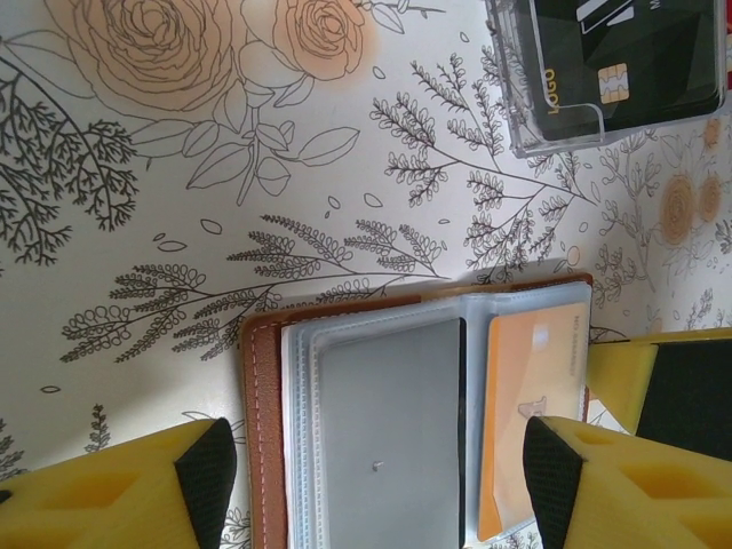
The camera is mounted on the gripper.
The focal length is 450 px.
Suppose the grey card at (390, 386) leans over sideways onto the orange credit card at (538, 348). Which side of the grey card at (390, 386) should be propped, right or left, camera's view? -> Right.
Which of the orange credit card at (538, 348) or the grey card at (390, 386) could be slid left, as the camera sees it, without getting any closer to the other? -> The grey card.
